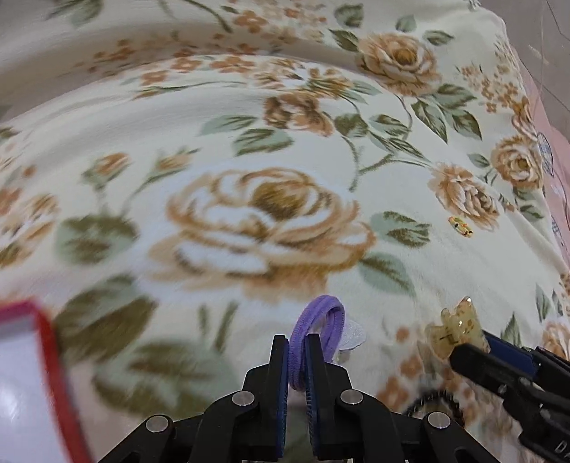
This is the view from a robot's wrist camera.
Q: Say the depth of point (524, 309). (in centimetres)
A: about 20.5 centimetres
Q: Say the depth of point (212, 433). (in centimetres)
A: about 5.8 centimetres
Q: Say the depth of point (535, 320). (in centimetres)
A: about 20.0 centimetres
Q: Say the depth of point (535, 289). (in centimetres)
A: about 23.3 centimetres
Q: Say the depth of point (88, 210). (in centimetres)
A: about 15.8 centimetres
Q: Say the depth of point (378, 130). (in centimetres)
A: about 31.6 centimetres
